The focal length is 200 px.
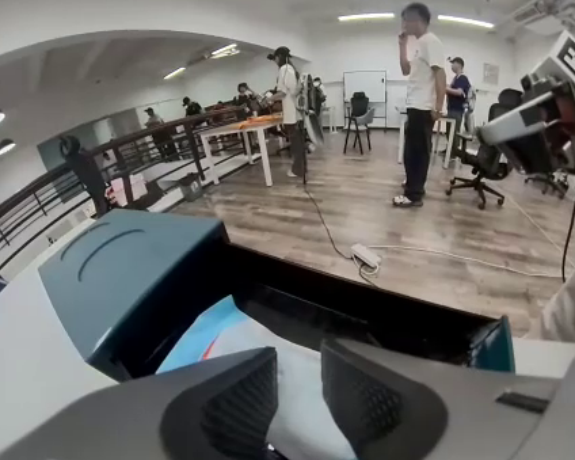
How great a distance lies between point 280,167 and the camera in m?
2.898

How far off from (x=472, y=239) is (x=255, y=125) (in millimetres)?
2254

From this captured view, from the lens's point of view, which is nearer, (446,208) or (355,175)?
(446,208)

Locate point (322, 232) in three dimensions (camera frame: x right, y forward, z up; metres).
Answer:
(0.258, 1.509, -0.019)

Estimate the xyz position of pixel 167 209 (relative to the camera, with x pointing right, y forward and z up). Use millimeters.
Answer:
(-1346, 2120, 244)

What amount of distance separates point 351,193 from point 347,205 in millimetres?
274

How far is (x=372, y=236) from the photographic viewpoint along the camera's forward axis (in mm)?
1422

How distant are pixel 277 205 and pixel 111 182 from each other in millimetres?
1466

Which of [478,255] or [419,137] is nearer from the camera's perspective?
[478,255]

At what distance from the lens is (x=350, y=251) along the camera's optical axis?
1.307 m

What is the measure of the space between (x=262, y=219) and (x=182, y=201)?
1190 millimetres

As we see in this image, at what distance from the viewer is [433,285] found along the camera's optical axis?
100.2 centimetres

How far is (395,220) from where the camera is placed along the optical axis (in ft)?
5.152

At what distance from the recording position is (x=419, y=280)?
105.0 cm

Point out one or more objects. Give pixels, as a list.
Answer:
- lid (125, 276)

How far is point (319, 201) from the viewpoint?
76.07 inches

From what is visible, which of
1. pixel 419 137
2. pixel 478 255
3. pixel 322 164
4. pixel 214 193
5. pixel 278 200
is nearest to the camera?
pixel 478 255

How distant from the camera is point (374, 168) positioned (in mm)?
2589
